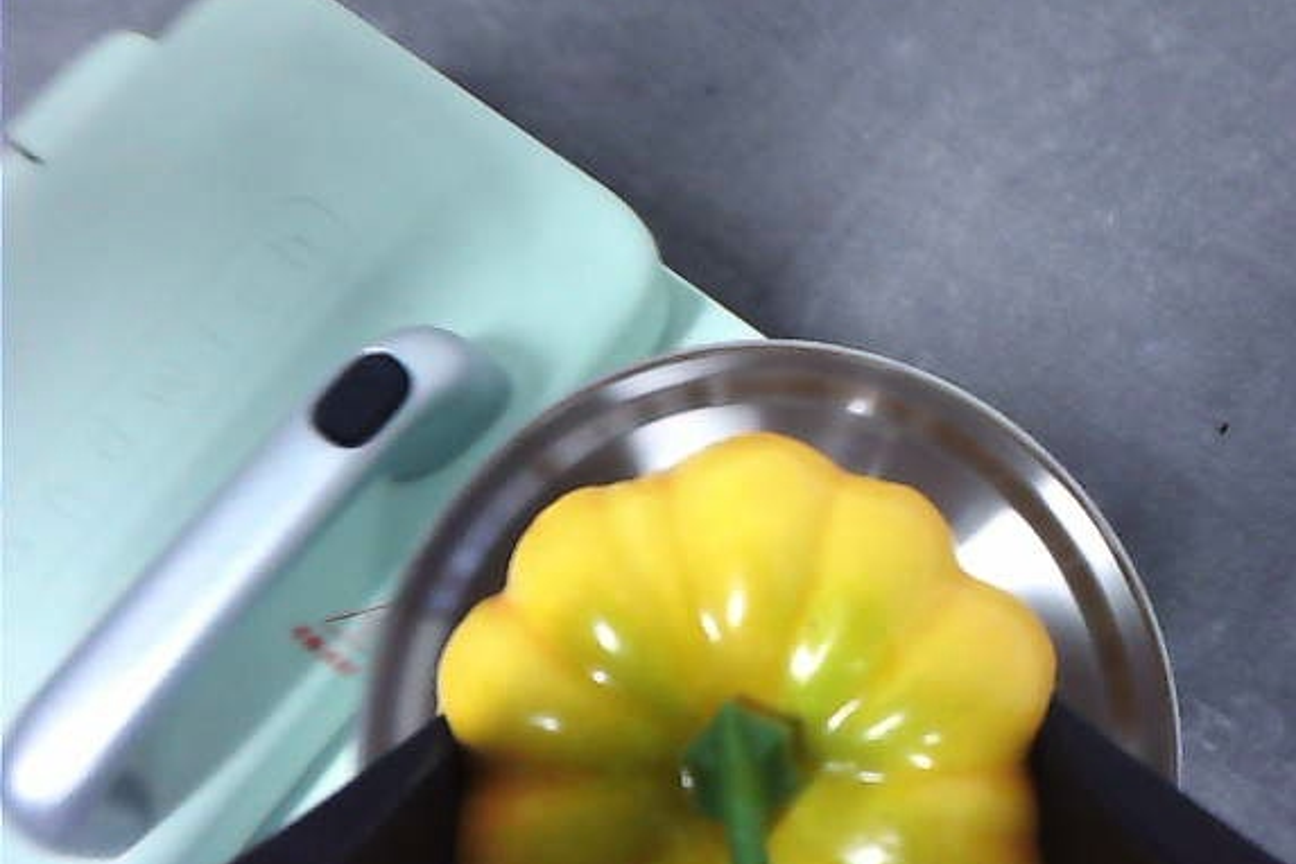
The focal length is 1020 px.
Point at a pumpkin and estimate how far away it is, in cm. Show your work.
Location: (747, 738)
Edge pixels: (458, 738), (1032, 738)
Apparent size = 1032 - 458 = 574 px
Real size ≈ 6.0 cm
Depth = focal length × real size / apparent size = 1020 × 6.0 / 574 = 10.7 cm
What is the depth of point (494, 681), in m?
0.11
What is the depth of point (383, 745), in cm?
19.6
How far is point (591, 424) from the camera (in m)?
0.20
